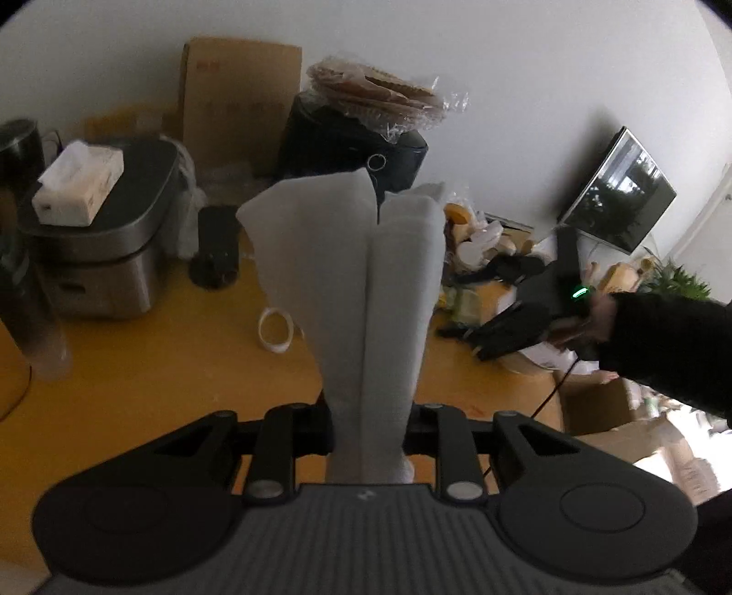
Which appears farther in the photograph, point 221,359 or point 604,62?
point 604,62

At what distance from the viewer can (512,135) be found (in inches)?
38.34

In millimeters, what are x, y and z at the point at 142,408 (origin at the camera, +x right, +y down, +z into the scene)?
(-262, 122, 327)

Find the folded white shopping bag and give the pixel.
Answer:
(366, 298)

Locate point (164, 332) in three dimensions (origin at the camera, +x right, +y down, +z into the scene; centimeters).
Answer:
(-27.0, 3.7, 40.3)

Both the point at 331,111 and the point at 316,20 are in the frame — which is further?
the point at 316,20

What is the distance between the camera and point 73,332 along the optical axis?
33.6 centimetres

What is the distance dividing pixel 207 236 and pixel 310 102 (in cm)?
28.3

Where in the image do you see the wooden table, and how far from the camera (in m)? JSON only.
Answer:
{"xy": [137, 366], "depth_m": 0.356}

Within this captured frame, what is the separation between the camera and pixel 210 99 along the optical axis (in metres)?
0.50

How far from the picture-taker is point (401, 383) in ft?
0.32

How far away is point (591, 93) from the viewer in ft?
2.76

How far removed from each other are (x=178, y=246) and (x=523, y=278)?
1.624ft

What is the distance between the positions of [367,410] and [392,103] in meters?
0.45

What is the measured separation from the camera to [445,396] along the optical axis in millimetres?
555

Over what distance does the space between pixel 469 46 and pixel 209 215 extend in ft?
2.70

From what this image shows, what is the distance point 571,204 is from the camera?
1.22 meters

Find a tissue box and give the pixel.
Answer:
(80, 183)

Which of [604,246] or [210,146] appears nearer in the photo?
[210,146]

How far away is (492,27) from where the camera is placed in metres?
0.65
